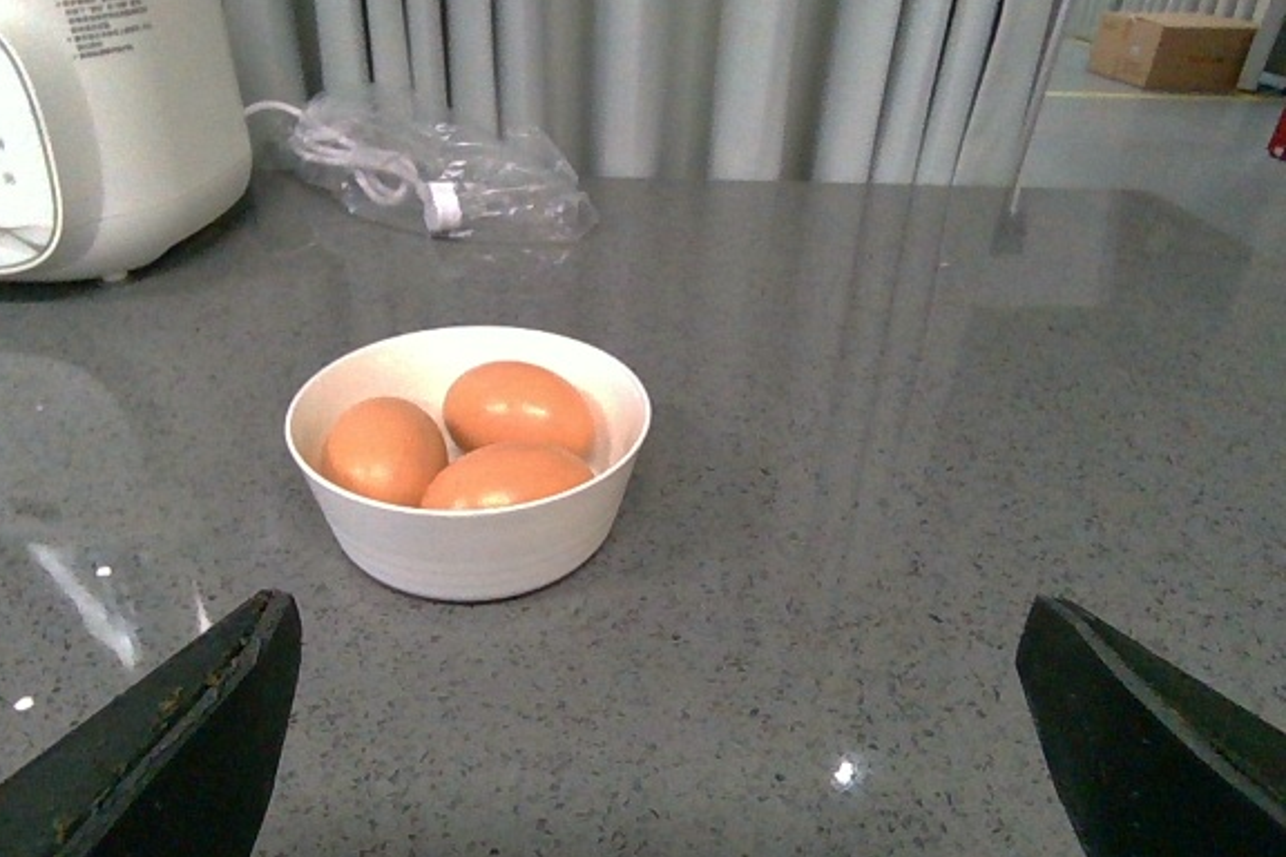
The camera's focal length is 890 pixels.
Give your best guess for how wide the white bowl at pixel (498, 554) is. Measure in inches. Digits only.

4.2

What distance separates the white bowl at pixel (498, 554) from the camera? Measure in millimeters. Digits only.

260

